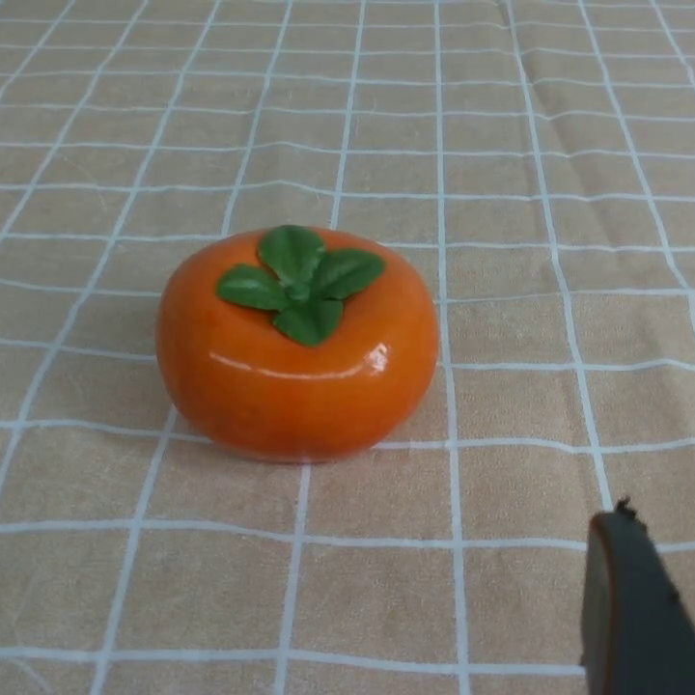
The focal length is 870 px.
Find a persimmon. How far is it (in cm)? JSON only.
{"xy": [296, 317], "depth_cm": 26.1}
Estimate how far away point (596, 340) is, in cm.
33.4
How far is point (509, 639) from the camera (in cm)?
24.3
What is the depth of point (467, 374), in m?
0.321
